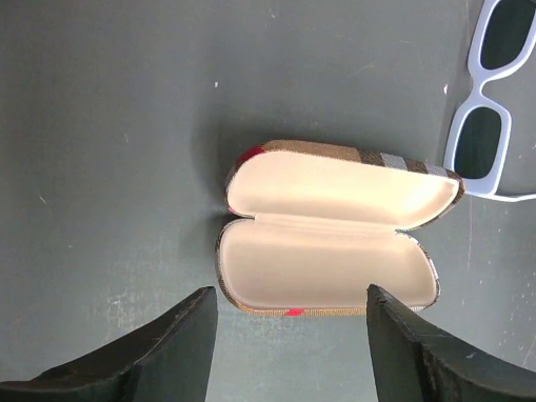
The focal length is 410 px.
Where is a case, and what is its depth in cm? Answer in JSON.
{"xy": [328, 212], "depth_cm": 27.6}
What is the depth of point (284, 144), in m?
0.212
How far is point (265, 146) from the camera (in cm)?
20.8
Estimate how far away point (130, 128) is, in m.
0.221
